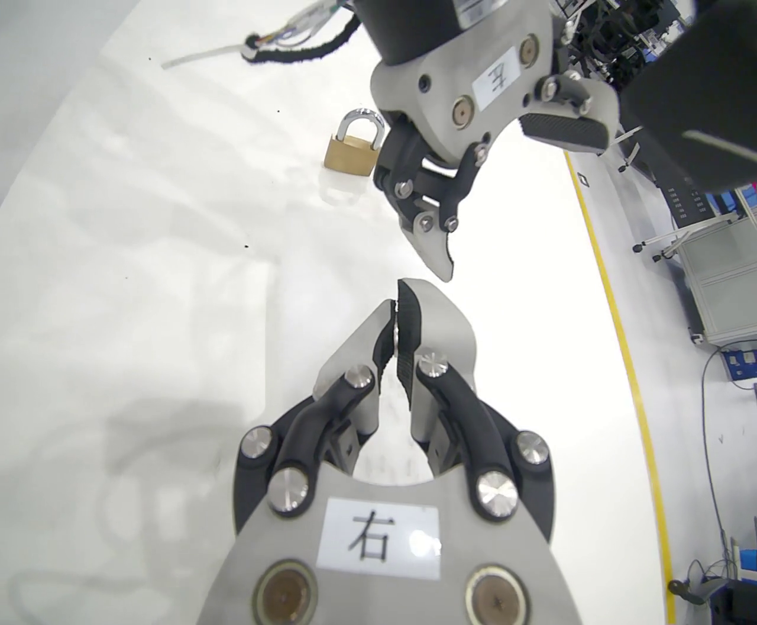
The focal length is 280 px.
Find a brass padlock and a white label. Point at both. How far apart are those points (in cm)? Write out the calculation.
Brass padlock: pixel (350, 155), depth ≈ 24.9 cm
White label: pixel (366, 537), depth ≈ 4.9 cm
Difference in the image plane ≈ 17.2 cm
Depth difference = 24.9 - 4.9 = 20.0 cm
Distance = sqrt(difference in the image plane^2 + depth difference^2) = sqrt(17.2^2 + 20.0^2) = 26.4 cm
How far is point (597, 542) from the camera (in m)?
0.241
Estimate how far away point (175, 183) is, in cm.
19.9
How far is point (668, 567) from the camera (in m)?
1.277
